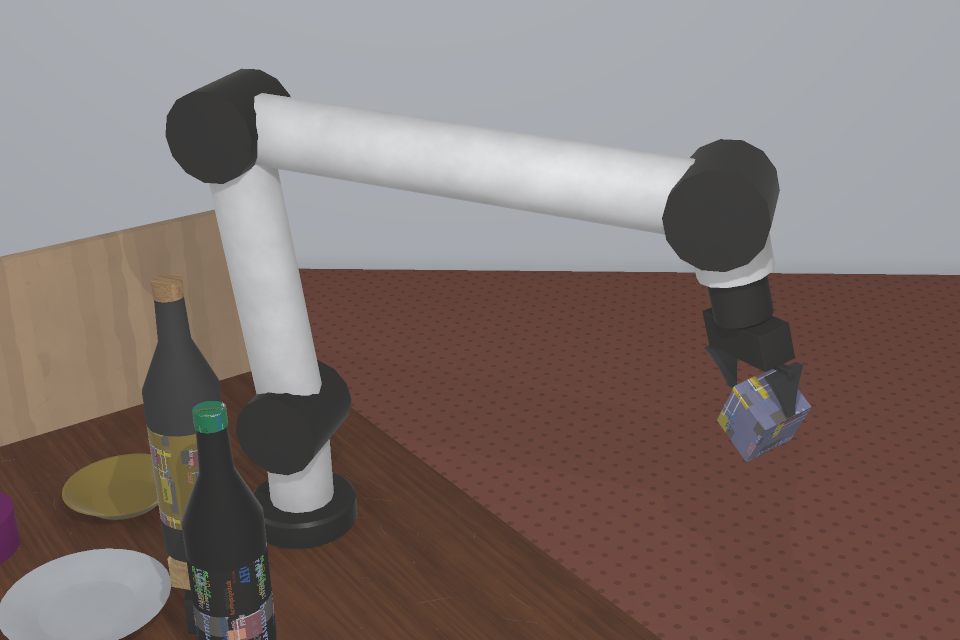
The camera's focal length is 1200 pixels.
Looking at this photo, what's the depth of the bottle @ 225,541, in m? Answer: Somewhere near 1.10 metres.
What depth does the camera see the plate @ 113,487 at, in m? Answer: Approximately 1.52 metres.
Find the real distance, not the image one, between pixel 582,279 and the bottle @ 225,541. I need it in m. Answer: I'd say 2.83 metres.
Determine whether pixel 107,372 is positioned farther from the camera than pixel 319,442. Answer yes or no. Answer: yes
